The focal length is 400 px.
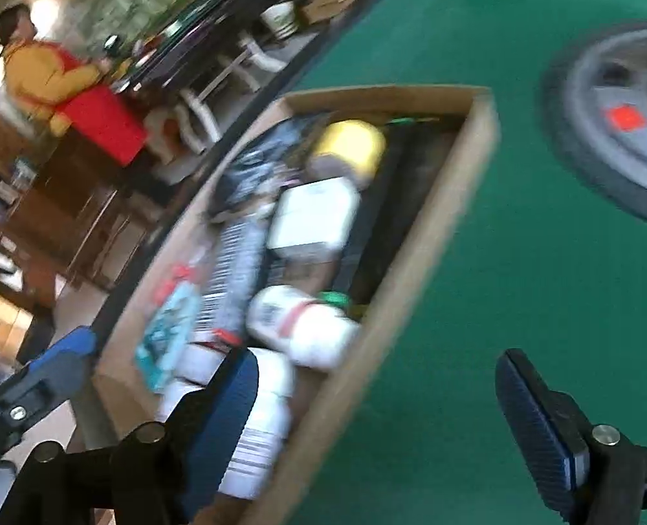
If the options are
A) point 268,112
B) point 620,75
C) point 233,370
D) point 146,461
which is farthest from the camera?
point 268,112

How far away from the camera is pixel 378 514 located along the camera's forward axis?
0.152 m

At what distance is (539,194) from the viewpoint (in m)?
0.190

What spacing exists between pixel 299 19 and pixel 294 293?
3054 millimetres

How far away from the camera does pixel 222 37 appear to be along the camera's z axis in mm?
1506

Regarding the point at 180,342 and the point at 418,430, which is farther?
the point at 180,342

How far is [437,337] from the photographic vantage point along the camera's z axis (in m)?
0.183

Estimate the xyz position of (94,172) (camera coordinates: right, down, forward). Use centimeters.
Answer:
(-140.2, -51.8, 208.8)

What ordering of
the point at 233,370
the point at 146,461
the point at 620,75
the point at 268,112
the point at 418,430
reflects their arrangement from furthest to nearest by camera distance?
the point at 268,112 > the point at 620,75 > the point at 418,430 > the point at 233,370 > the point at 146,461

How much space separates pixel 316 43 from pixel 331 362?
433 millimetres

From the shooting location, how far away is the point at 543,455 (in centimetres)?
6.8

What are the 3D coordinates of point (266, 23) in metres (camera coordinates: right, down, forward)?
(-0.487, -1.814, 2.647)

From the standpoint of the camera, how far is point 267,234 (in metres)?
0.250

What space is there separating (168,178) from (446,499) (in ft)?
8.717

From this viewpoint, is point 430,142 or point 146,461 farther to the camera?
point 430,142

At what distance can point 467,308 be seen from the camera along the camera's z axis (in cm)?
18.2

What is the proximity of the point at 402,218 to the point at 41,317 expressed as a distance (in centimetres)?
327.6

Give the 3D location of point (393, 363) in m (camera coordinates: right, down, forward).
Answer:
(0.033, 0.050, 0.188)

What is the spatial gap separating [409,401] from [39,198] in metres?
2.810

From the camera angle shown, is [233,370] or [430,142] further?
[430,142]

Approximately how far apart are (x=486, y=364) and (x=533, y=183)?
0.344 feet

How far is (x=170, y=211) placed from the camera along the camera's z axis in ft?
1.381

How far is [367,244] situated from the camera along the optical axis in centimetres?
21.6
